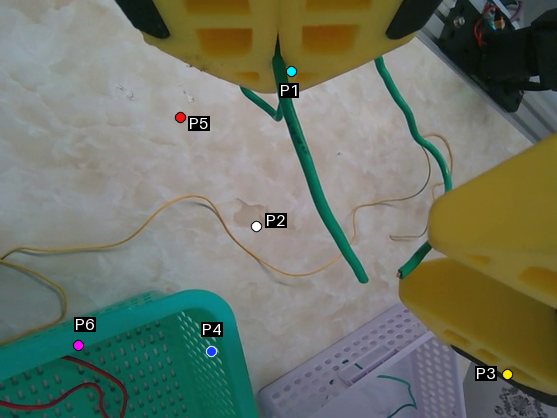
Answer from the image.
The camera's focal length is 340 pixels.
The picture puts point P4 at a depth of 0.274 m.
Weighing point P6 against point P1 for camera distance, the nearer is point P1.
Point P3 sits 0.130 m from the camera.
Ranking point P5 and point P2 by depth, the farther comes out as point P2.
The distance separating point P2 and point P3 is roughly 0.263 m.
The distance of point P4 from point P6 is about 0.102 m.
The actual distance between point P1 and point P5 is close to 0.254 m.
